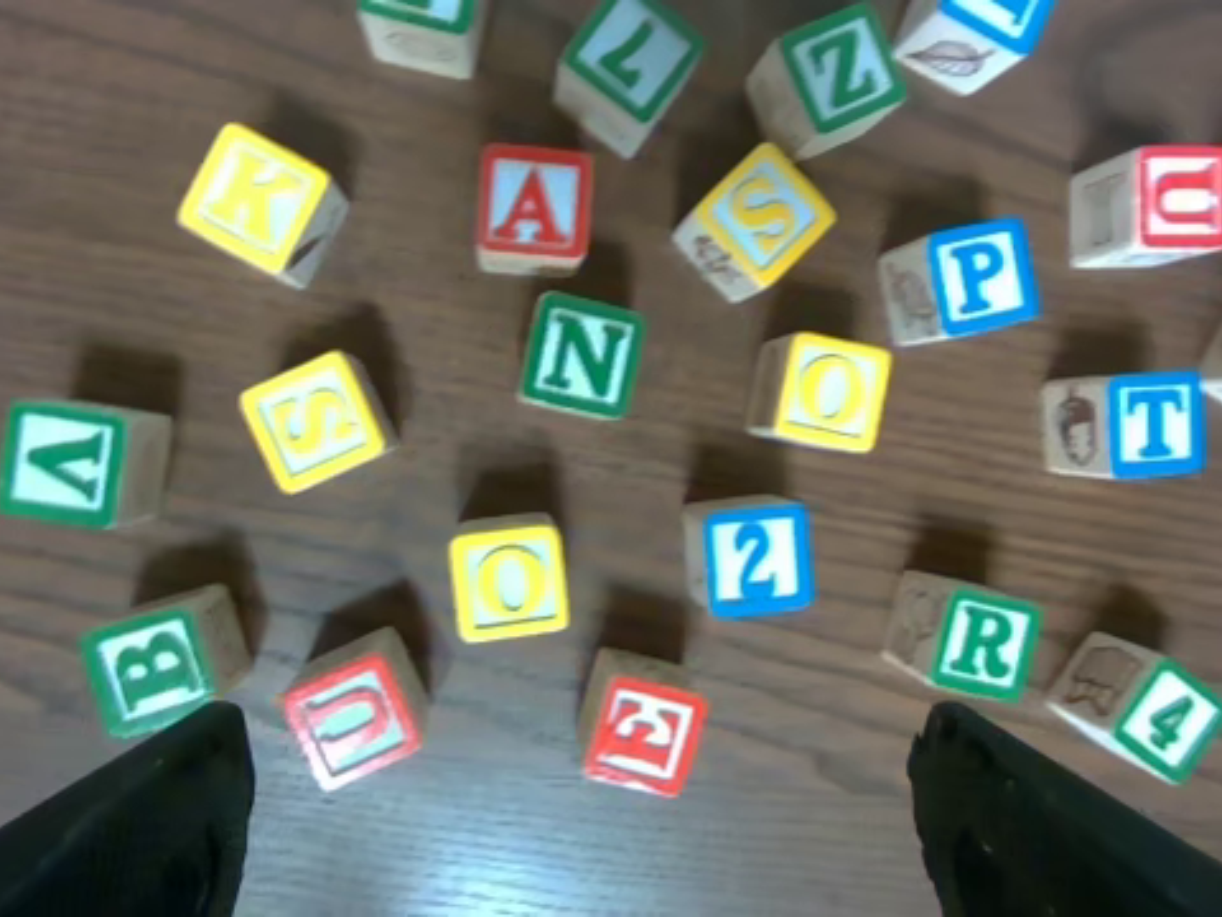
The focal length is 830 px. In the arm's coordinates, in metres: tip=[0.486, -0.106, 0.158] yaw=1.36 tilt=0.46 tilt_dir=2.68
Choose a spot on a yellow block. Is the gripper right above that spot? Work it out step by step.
Yellow block: pixel (255, 192)
Spot straight below the gripper: (514, 575)
Gap right in the picture: about -0.068 m
Gap up in the picture: about 0.102 m
Picture right, in the arm's axes = (cos(yaw), sin(yaw)) = (cos(1.36), sin(1.36)) = (0.209, 0.978)
Picture up, in the arm's axes = (-sin(yaw), cos(yaw)) = (-0.978, 0.209)
Move = gap right * picture right + gap up * picture up = -0.068 * (0.209, 0.978) + 0.102 * (-0.978, 0.209) = (-0.114, -0.045) m
Goal = tip + move = (0.486, -0.106) + (-0.114, -0.045) = (0.372, -0.151) m
Distance to move = sqrt((-0.114)^2 + (-0.045)^2) = 0.123 m
Lined up (within 0.02 m)? 0.123 >= 0.02, so no
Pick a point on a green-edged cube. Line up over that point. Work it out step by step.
Green-edged cube: pixel (584, 347)
Spot straight below the gripper: (514, 575)
Gap right in the picture: about 0.018 m
Gap up in the picture: about 0.062 m
Picture right, in the arm's axes = (cos(yaw), sin(yaw)) = (cos(1.36), sin(1.36)) = (0.209, 0.978)
Picture up, in the arm's axes = (-sin(yaw), cos(yaw)) = (-0.978, 0.209)
Move = gap right * picture right + gap up * picture up = 0.018 * (0.209, 0.978) + 0.062 * (-0.978, 0.209) = (-0.057, 0.031) m
Goal = tip + move = (0.486, -0.106) + (-0.057, 0.031) = (0.429, -0.075) m
Distance to move = sqrt((-0.057)^2 + 0.031^2) = 0.065 m
Lined up before the move (within 0.02 m)? 0.065 >= 0.02, so no
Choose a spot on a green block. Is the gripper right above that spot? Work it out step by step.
Green block: pixel (991, 622)
Spot straight below the gripper: (514, 575)
Gap right in the picture: about 0.139 m
Gap up in the picture: about -0.015 m
Picture right, in the arm's axes = (cos(yaw), sin(yaw)) = (cos(1.36), sin(1.36)) = (0.209, 0.978)
Picture up, in the arm's axes = (-sin(yaw), cos(yaw)) = (-0.978, 0.209)
Move = gap right * picture right + gap up * picture up = 0.139 * (0.209, 0.978) + (-0.015) * (-0.978, 0.209) = (0.044, 0.133) m
Goal = tip + move = (0.486, -0.106) + (0.044, 0.133) = (0.530, 0.027) m
Distance to move = sqrt(0.044^2 + 0.133^2) = 0.140 m
Lined up (within 0.02 m)? 0.140 >= 0.02, so no
